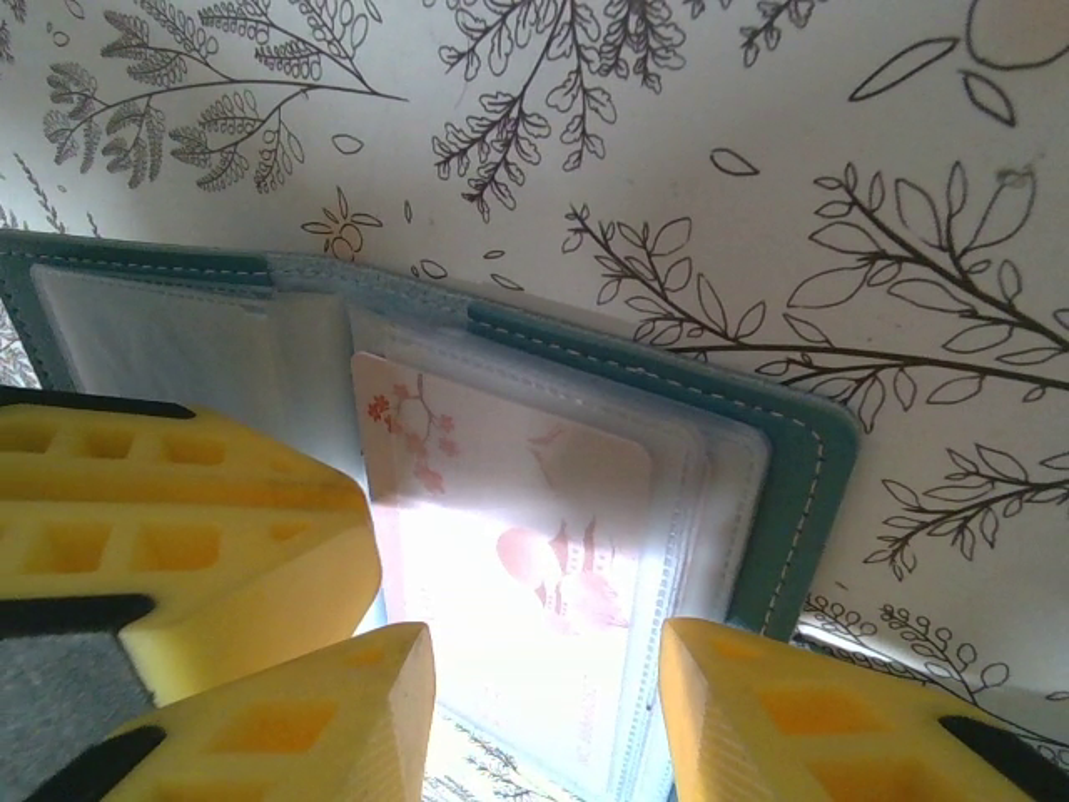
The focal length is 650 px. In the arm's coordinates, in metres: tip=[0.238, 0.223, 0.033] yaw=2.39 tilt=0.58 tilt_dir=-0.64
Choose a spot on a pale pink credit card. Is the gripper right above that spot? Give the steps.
Pale pink credit card: at (510, 508)
Where the gripper would land: (607, 570)
Offset right in the image ≈ -0.018 m
Offset up in the image ≈ 0.006 m
Image right, in the arm's axes = (cos(yaw), sin(yaw)) = (cos(2.39), sin(2.39)) = (-0.731, 0.683)
Image up, in the arm's axes = (-sin(yaw), cos(yaw)) = (-0.683, -0.731)
Move = offset right × image right + offset up × image up = -0.018 × (-0.731, 0.683) + 0.006 × (-0.683, -0.731) = (0.009, -0.017) m
New position = tip + move = (0.238, 0.223) + (0.009, -0.017) = (0.247, 0.206) m
Distance to move = √(0.009² + (-0.017)²) = 0.019 m
Lined up (within 0.02 m)? 0.019 < 0.02, so yes
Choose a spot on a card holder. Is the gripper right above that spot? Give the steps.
Card holder: at (744, 460)
Where the gripper would land: (607, 570)
Offset right in the image ≈ 0.019 m
Offset up in the image ≈ 0.027 m
Image right, in the arm's axes = (cos(yaw), sin(yaw)) = (cos(2.39), sin(2.39)) = (-0.731, 0.683)
Image up, in the arm's axes = (-sin(yaw), cos(yaw)) = (-0.683, -0.731)
Move = offset right × image right + offset up × image up = 0.019 × (-0.731, 0.683) + 0.027 × (-0.683, -0.731) = (-0.032, -0.007) m
New position = tip + move = (0.238, 0.223) + (-0.032, -0.007) = (0.206, 0.216) m
Distance to move = √((-0.032)² + (-0.007)²) = 0.033 m
Lined up (within 0.02 m)? 0.033 ≥ 0.02, so no
